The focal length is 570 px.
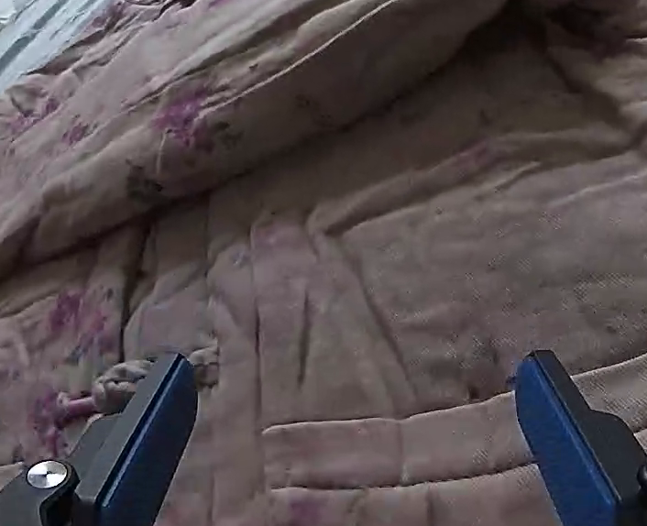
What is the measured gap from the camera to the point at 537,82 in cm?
19.7

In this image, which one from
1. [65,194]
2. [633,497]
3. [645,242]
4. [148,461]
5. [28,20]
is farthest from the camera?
[28,20]

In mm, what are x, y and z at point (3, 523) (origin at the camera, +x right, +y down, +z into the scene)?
(-44, 36, 63)

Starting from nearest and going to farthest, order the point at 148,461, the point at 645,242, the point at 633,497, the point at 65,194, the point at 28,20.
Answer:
the point at 633,497, the point at 148,461, the point at 645,242, the point at 65,194, the point at 28,20

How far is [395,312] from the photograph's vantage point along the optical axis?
0.183 meters

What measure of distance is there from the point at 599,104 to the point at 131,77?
0.890ft

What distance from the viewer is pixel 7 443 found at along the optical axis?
268 mm

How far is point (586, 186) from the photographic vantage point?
166 millimetres

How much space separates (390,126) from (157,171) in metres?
0.115

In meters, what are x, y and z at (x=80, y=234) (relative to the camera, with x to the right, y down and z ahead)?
(-0.138, -0.014, 0.300)

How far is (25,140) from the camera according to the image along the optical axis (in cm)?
43.1

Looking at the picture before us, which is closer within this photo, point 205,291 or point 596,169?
point 596,169

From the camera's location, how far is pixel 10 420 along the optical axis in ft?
0.899

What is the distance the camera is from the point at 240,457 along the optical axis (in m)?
0.192

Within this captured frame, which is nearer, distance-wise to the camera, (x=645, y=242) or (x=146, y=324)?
(x=645, y=242)

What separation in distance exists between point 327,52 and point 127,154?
11.7 cm

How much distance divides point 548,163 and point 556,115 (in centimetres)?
2.4

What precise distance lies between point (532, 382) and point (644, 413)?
5.4cm

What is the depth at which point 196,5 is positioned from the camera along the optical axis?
13.05 inches

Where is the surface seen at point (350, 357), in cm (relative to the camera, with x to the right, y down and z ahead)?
(0.9, 3.1, 18.5)

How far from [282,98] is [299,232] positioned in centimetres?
6.0

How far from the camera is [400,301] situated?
18.4cm

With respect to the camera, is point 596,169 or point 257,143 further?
point 257,143
